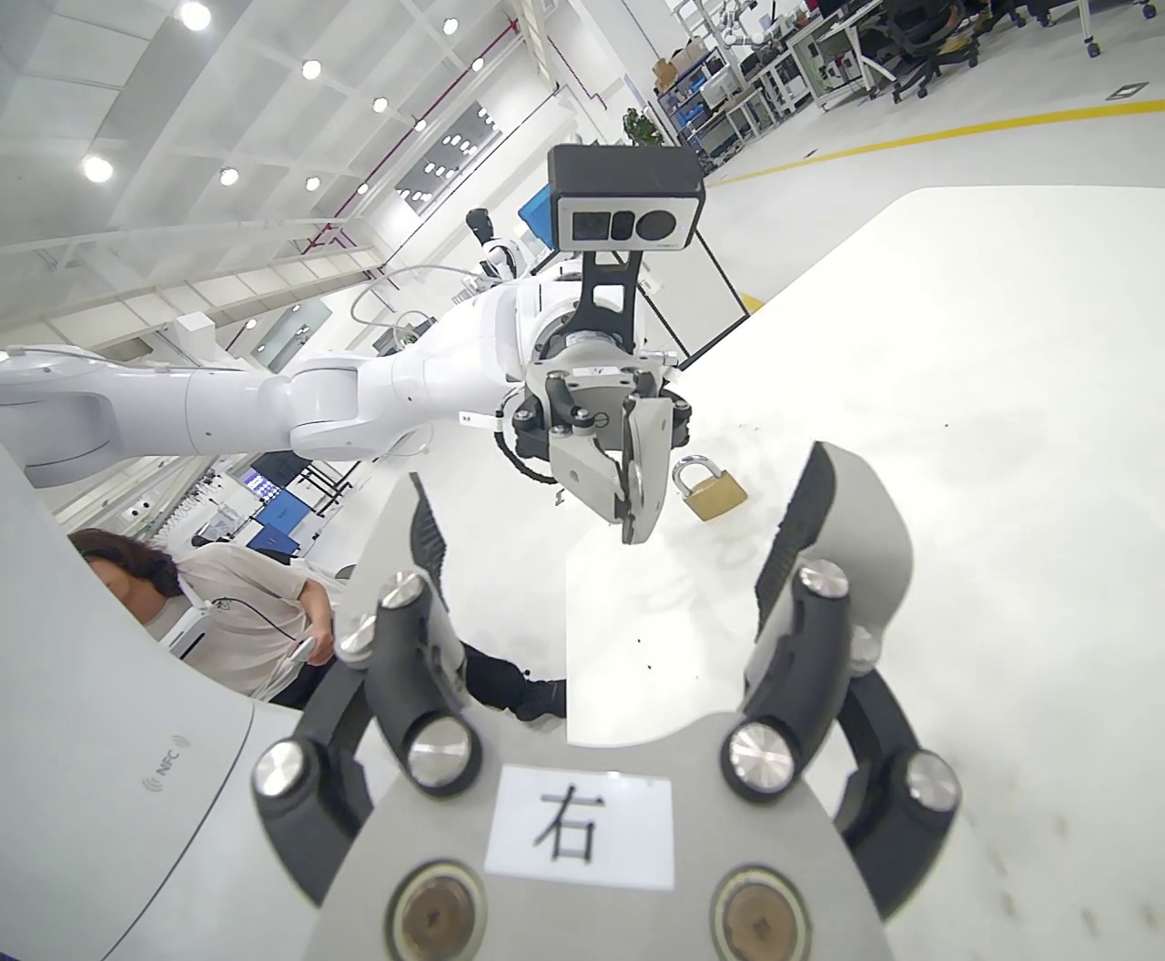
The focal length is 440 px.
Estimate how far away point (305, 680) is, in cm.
112.4
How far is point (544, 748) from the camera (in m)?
0.060
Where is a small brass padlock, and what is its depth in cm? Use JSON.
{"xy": [717, 491], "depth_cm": 36.2}
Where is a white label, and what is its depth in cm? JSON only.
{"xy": [560, 825], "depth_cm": 5.3}
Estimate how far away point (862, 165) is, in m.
2.603
